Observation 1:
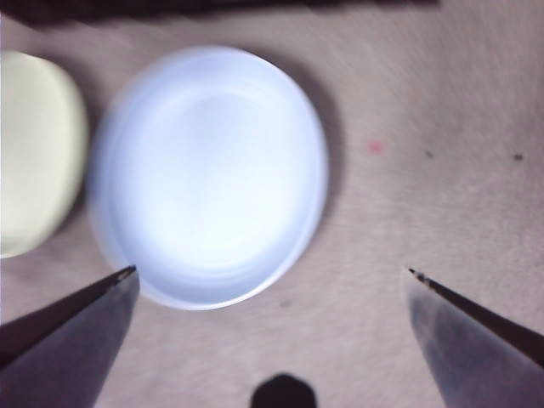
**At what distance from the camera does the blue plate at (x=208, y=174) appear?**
approximately 32.2 centimetres

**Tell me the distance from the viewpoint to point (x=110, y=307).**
approximately 10.6 centimetres

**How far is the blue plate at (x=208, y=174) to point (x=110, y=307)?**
approximately 22.2 centimetres

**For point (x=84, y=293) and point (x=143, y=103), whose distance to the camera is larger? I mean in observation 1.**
point (x=143, y=103)

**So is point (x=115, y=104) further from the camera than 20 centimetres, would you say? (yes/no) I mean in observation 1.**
yes

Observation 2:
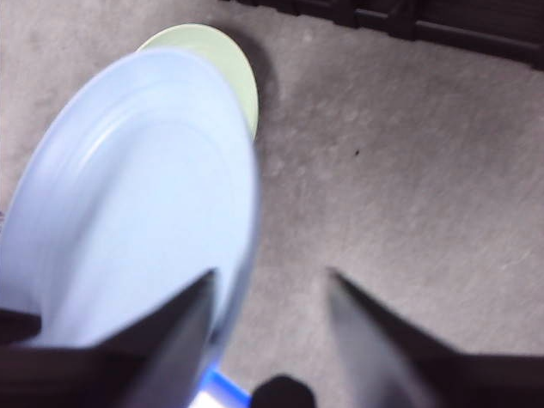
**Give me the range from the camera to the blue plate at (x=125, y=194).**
approximately 20.5 centimetres

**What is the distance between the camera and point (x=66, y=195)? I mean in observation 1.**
approximately 37.2 centimetres

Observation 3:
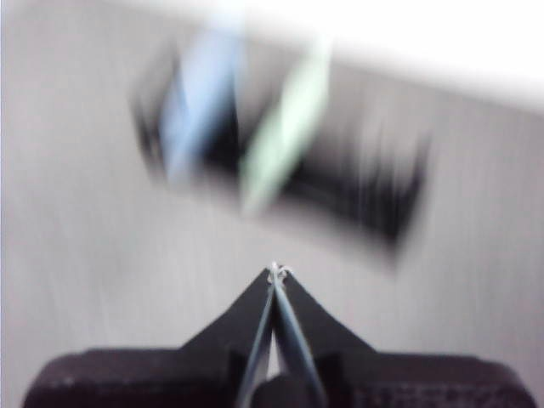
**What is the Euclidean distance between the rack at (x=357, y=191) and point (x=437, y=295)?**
approximately 17.4 centimetres

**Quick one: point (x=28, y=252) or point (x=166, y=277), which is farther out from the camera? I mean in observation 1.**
point (x=28, y=252)

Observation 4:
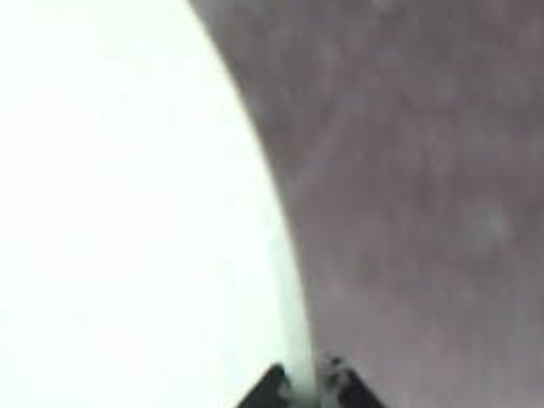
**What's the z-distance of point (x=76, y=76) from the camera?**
approximately 17.4 centimetres

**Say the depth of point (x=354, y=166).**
approximately 34.5 centimetres

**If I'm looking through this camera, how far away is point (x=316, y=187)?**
approximately 35.0 centimetres

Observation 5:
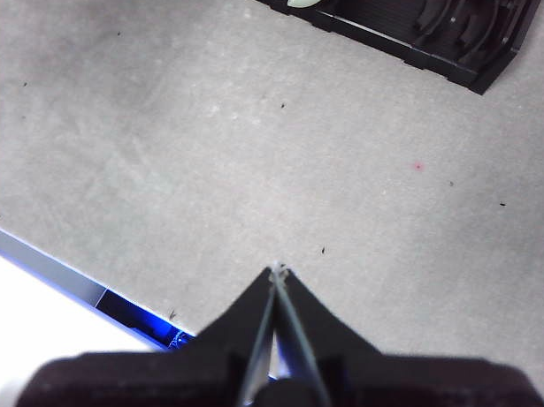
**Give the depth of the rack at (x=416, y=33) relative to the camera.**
approximately 43.6 centimetres

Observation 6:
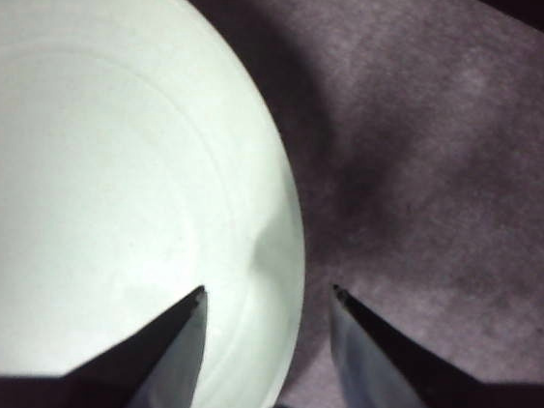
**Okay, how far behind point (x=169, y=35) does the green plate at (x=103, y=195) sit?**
approximately 2.6 centimetres

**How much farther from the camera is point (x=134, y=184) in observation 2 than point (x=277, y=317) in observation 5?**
8.7 centimetres

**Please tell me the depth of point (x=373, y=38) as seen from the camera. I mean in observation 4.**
approximately 34.4 centimetres

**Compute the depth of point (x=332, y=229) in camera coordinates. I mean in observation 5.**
approximately 40.7 centimetres

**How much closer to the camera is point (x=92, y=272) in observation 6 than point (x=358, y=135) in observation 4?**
17.2 centimetres

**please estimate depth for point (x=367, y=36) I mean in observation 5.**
approximately 43.7 centimetres

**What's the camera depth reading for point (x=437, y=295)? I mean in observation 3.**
approximately 48.5 centimetres

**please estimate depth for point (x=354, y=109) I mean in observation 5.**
approximately 43.3 centimetres

